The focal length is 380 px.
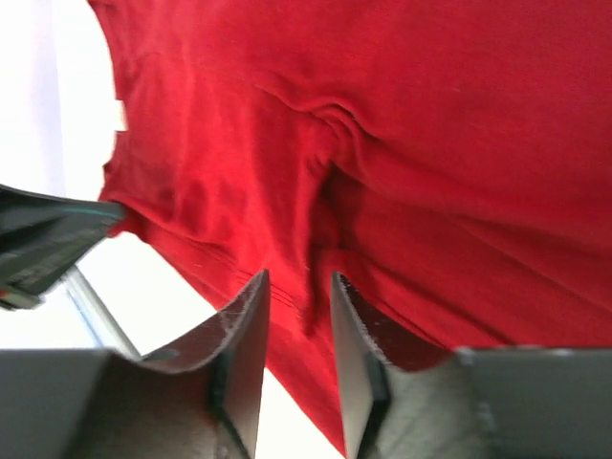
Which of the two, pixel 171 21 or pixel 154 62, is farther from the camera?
pixel 154 62

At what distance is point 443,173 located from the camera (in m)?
0.14

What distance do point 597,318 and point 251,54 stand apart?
167 millimetres

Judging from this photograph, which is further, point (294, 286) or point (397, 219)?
point (294, 286)

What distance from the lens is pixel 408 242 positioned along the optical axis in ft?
0.51

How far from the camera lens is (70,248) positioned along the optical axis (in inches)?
9.62

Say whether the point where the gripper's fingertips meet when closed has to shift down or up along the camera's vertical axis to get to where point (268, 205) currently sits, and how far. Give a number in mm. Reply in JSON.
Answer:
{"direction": "up", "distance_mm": 33}

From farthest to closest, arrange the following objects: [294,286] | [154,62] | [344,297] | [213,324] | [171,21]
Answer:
[154,62]
[171,21]
[294,286]
[344,297]
[213,324]

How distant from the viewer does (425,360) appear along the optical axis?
68mm

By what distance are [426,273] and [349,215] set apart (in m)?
0.04

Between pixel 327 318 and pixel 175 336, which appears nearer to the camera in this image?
pixel 327 318

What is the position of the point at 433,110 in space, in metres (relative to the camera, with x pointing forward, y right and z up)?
(0.135, 0.047, 0.044)

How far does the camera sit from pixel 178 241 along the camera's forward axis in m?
0.28

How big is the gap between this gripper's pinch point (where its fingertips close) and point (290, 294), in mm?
47

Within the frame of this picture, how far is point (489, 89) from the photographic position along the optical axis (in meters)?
0.12

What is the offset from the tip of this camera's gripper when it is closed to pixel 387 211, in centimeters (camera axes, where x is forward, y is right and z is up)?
(1.1, 3.8, 2.9)

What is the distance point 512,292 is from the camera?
0.429 ft

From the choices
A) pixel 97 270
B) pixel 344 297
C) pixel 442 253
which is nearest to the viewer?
pixel 344 297

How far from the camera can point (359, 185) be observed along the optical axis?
0.17m

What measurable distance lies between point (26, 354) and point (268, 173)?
0.484 feet

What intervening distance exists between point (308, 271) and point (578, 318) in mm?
106

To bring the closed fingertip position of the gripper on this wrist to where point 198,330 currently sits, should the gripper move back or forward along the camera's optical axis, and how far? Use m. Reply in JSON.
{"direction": "back", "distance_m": 0.058}

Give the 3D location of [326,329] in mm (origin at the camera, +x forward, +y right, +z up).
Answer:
(196, 12, -52)

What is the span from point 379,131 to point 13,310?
267mm

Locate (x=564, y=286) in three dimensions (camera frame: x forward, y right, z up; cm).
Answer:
(11.8, 8.3, -1.8)

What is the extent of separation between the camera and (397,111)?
0.473ft

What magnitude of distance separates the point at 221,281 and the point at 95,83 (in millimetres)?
251
